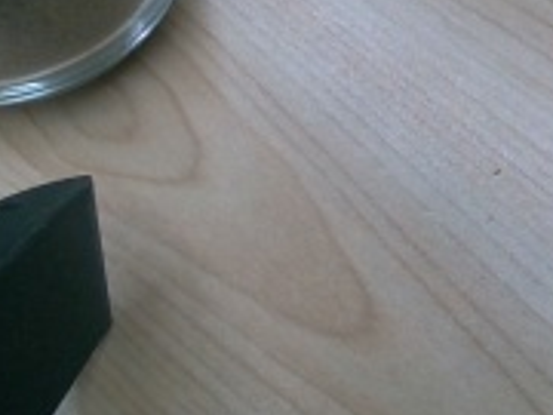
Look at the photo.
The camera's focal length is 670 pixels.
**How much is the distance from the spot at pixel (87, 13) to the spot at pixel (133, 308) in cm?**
4.4

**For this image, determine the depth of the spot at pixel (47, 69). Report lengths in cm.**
10.6

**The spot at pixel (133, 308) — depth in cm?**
10.2

